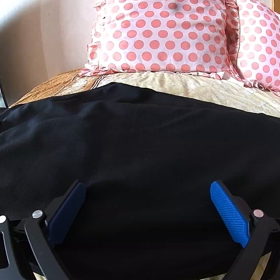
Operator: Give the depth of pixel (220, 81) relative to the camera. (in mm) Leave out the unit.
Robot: 361
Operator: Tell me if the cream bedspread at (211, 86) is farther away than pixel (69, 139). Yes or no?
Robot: Yes
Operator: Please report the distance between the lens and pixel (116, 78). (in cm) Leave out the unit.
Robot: 36.7
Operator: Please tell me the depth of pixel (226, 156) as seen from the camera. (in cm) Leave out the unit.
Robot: 12.9
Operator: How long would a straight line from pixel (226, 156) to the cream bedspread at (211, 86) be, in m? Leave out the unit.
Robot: 0.260
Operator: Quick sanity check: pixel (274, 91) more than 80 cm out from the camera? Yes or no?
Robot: No
